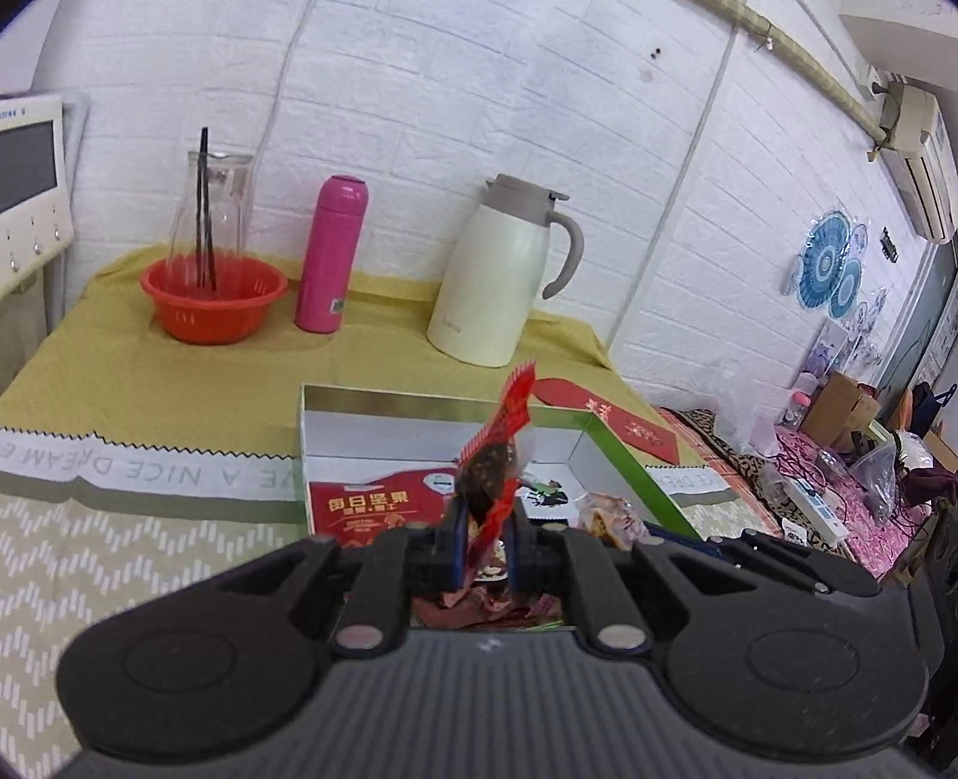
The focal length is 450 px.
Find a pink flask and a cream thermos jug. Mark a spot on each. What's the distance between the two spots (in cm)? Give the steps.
Pink flask: at (333, 255), depth ≈ 50.1 cm
Cream thermos jug: at (496, 276), depth ≈ 56.9 cm
Difference in the image plane ≈ 20.0 cm
Depth difference = 56.9 - 50.1 = 6.8 cm
Distance = sqrt(difference in the image plane^2 + depth difference^2) = sqrt(20.0^2 + 6.8^2) = 21.1 cm
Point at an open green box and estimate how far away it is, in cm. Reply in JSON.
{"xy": [622, 461], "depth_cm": 39.8}
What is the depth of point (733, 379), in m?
1.00
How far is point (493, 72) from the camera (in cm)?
50.6
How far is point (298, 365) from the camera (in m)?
0.45
